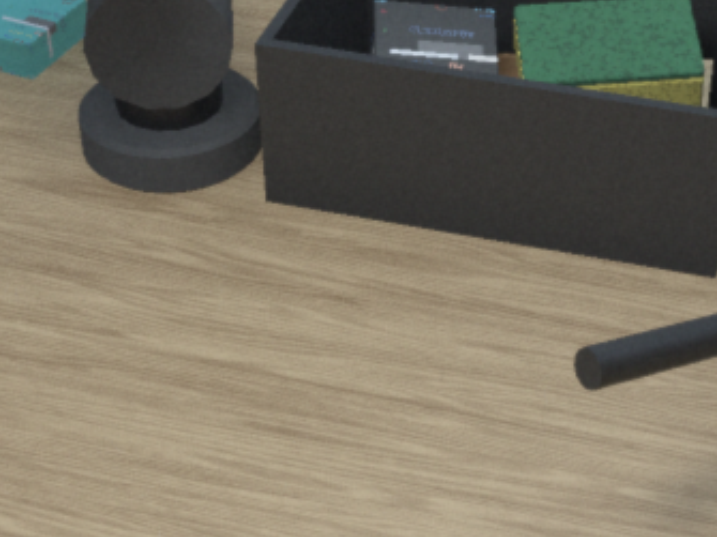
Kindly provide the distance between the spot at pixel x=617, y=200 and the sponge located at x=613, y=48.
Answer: Just about 0.10 m.
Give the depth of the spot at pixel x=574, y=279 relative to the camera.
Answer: 1.22 m or so.
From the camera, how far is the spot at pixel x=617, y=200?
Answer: Its depth is about 1.20 m.
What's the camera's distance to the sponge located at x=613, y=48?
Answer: Depth: 1.23 m.
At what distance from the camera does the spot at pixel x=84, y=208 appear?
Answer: 1.29 m, roughly.
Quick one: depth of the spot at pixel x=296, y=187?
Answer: Around 1.28 m.
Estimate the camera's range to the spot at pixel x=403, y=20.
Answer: The spot at pixel x=403, y=20 sits about 1.30 m away.
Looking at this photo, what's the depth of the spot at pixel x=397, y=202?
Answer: 1.26 m or so.
